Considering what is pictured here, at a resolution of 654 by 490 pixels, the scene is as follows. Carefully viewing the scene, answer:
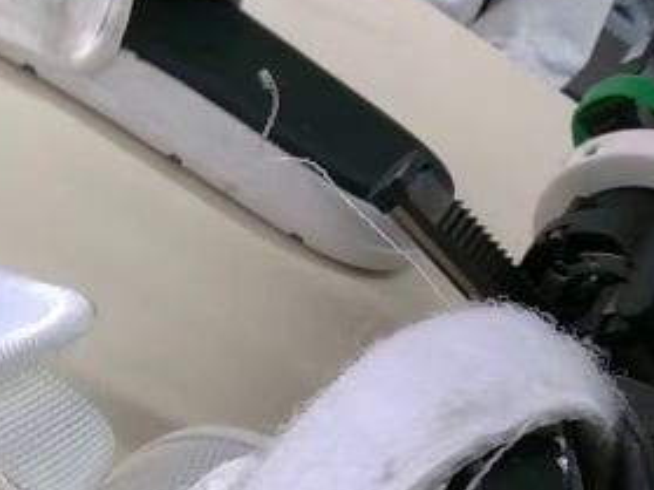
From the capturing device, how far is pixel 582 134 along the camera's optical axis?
0.215 metres

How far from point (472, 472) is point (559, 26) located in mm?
1011

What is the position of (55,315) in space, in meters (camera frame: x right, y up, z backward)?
(-0.040, -0.011, -0.148)

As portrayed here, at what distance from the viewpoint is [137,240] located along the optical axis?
26.6 centimetres

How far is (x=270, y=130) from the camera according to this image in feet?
0.962

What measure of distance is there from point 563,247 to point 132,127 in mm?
162

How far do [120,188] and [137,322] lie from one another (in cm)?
5.7

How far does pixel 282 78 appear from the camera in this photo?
1.075 ft

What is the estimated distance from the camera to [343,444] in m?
0.072

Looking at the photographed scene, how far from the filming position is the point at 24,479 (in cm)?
17.6

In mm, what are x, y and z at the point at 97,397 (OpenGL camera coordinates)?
(-49, -33, -207)

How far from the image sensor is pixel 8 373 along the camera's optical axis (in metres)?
0.141

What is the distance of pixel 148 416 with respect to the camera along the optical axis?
210 millimetres

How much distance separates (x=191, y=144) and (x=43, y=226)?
2.41 inches

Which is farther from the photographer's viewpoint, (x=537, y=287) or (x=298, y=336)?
(x=298, y=336)

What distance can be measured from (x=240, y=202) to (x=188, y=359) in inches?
3.13

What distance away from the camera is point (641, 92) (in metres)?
0.199

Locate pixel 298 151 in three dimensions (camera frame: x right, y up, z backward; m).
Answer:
(-0.007, 0.028, -0.293)

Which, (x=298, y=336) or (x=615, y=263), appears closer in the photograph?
(x=615, y=263)

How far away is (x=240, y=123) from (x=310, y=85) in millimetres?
50
